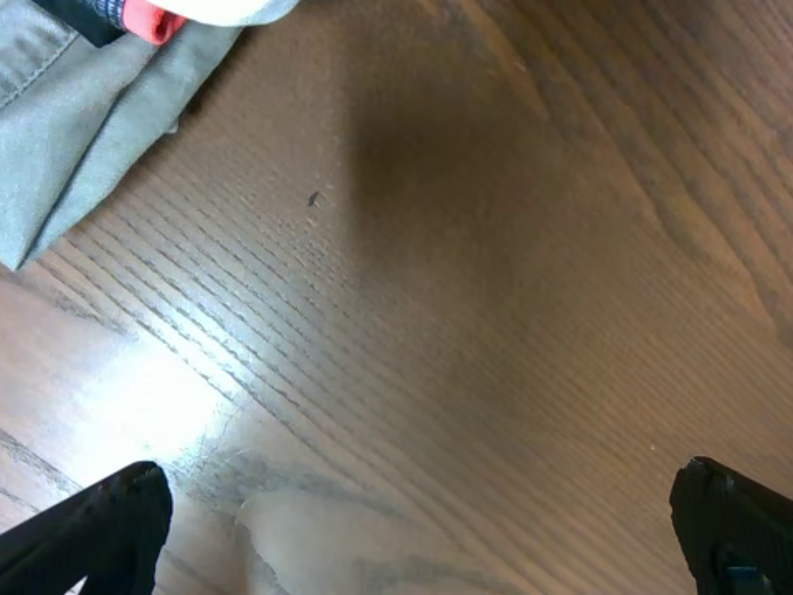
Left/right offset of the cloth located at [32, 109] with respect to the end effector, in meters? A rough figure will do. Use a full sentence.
Compared with the fingertips, the cloth located at [32, 109] sits off to the side by 0.12 m left.
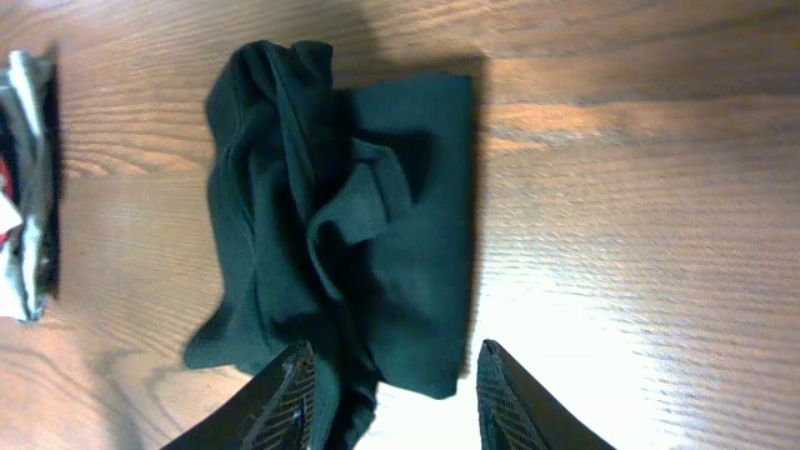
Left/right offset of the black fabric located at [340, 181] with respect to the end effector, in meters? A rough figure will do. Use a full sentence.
Compared with the fingertips, the black fabric located at [340, 181] sits off to the side by 0.03 m left.
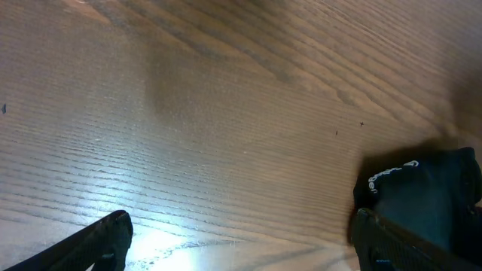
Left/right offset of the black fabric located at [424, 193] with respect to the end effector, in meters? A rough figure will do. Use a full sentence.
Compared with the fingertips, the black fabric located at [424, 193] sits off to the side by 0.22 m right.
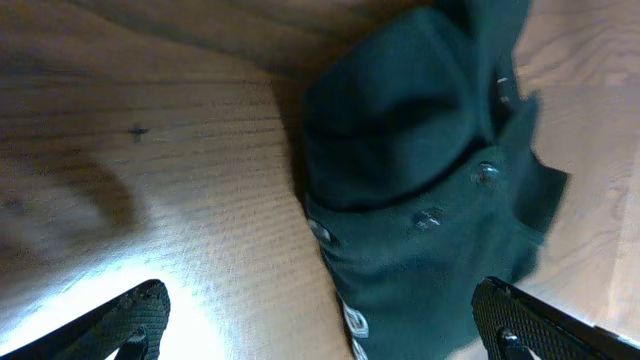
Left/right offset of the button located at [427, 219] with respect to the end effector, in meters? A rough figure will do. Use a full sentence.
Compared with the fingertips, the button located at [427, 219] sits off to the side by 0.04 m right.
